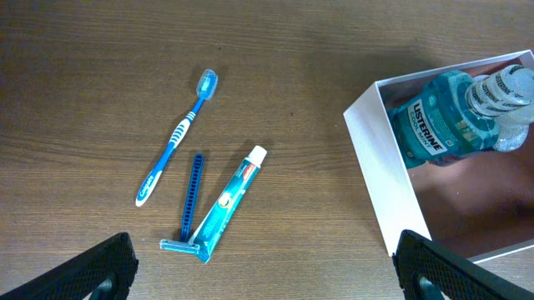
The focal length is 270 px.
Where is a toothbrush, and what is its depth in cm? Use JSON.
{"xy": [209, 82], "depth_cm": 33.9}
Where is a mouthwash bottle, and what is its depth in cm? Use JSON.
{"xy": [444, 124], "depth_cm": 23.9}
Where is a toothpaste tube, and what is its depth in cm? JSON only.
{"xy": [206, 236], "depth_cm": 30.5}
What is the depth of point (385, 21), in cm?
40.8
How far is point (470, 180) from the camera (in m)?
0.357
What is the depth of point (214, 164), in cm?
33.8
